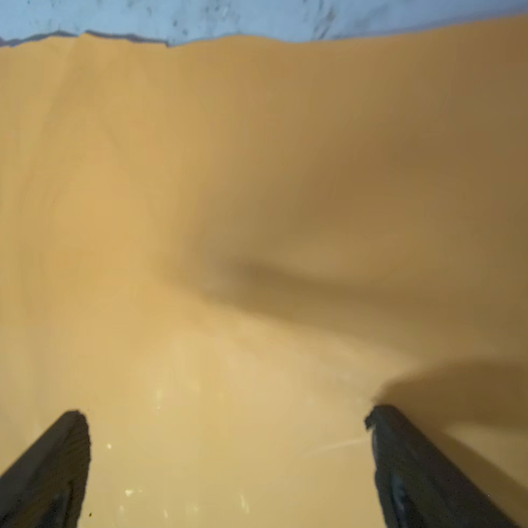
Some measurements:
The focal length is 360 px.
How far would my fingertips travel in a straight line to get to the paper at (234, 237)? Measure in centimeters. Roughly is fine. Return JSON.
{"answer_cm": 5}

